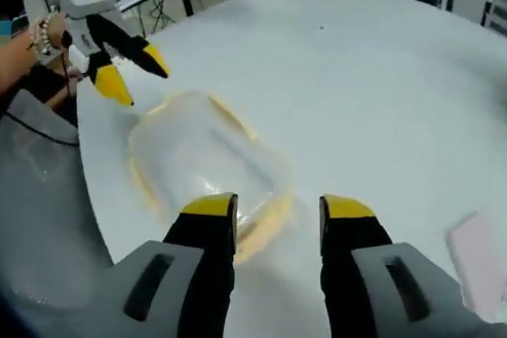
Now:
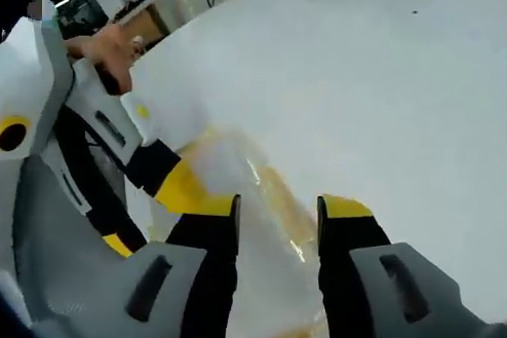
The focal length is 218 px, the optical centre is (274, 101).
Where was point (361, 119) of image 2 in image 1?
[285, 92]
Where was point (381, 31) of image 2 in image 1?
[296, 41]
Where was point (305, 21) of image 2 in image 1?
[236, 38]
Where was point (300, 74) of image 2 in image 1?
[236, 71]
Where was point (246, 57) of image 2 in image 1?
[191, 65]
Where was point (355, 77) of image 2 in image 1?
[278, 69]
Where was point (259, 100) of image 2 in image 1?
[206, 90]
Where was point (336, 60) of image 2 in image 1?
[262, 60]
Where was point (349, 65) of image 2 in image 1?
[273, 62]
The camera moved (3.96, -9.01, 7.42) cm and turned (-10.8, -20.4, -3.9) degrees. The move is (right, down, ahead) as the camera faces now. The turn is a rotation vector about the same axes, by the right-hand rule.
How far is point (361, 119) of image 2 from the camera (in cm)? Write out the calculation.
Match in image 1: (285, 92)
Lens distortion: too large to triangulate
Depth by eye ≈ 22.7 cm
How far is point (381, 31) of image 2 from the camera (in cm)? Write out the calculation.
Match in image 1: (296, 41)
Lens distortion: too large to triangulate
Depth by eye ≈ 31.0 cm
